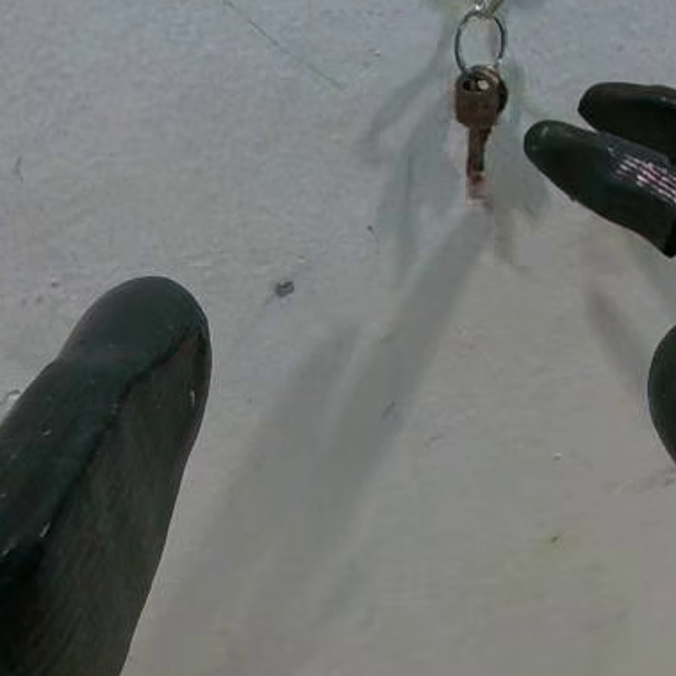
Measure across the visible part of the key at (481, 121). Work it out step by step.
Physical size ~ 5.1 cm
Opposite edges: (481, 66), (481, 197)
Apparent size = 197 - 66 = 131 px
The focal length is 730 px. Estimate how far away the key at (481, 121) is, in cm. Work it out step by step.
Depth = focal length * physical size / apparent size = 730 * 5.1 / 131 = 28.4 cm
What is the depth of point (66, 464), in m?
0.063
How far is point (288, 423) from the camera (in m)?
0.309
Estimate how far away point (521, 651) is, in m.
0.421
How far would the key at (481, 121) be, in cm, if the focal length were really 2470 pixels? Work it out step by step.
Depth = focal length * physical size / apparent size = 2470 * 5.1 / 131 = 96.2 cm
